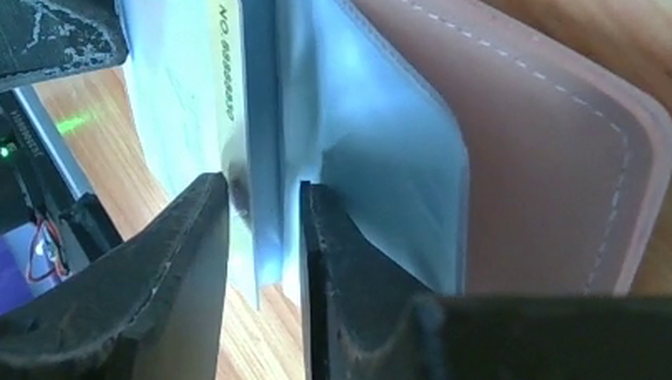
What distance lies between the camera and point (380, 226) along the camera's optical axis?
0.127 m

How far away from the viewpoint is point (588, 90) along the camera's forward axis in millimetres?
88

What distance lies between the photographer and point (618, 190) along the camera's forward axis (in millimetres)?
91

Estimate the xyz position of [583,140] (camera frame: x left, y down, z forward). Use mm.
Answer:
(-31, -6, 92)

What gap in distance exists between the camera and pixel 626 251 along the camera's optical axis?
0.311ft

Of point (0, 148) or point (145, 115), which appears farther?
point (0, 148)

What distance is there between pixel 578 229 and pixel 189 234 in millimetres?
57

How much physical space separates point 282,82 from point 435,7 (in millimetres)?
45

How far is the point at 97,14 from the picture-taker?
162 millimetres

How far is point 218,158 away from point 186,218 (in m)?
0.039

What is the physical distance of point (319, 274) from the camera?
0.098 metres

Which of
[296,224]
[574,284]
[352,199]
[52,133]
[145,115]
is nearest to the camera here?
[574,284]

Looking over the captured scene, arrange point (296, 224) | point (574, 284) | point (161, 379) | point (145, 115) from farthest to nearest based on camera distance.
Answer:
point (145, 115) > point (296, 224) > point (574, 284) > point (161, 379)

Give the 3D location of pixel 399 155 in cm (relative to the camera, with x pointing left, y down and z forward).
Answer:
(-1.0, -0.6, 11.5)

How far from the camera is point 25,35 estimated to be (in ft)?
0.531

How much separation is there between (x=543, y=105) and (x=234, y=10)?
5.6 cm

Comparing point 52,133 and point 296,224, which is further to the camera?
point 52,133

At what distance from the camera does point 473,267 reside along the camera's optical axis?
4.81 inches

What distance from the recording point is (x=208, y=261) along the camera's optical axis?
0.125 metres

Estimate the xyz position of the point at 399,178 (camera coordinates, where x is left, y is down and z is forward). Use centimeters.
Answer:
(-1.0, -0.2, 11.7)

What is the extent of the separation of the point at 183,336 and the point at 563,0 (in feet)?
0.216

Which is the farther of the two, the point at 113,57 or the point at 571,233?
the point at 113,57

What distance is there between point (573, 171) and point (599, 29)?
1.9cm
